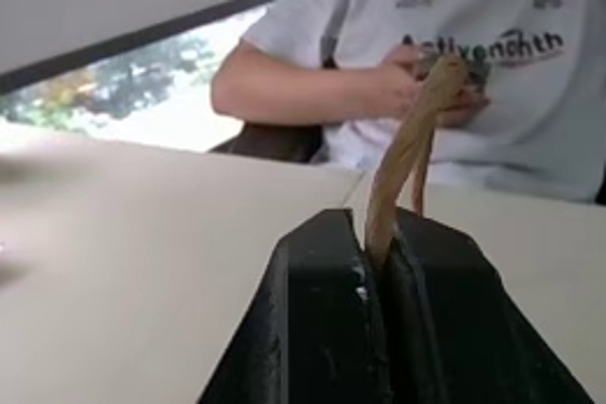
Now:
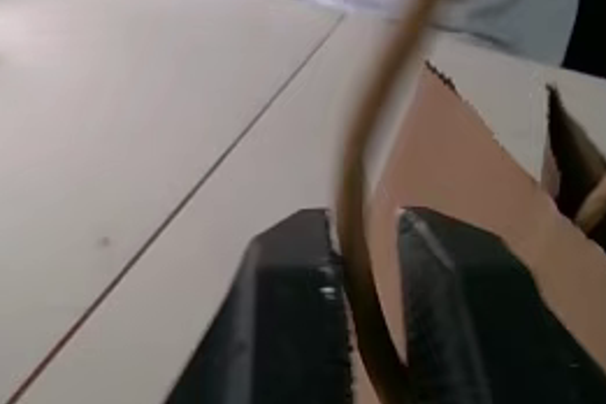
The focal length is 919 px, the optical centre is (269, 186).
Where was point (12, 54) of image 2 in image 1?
[46, 259]
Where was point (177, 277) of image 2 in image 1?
out of view
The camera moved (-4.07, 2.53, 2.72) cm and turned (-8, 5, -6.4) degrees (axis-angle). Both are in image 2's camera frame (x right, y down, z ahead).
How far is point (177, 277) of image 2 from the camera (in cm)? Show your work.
Same point in image 1: out of view, so can't triangulate
Depth ≈ 37.7 cm
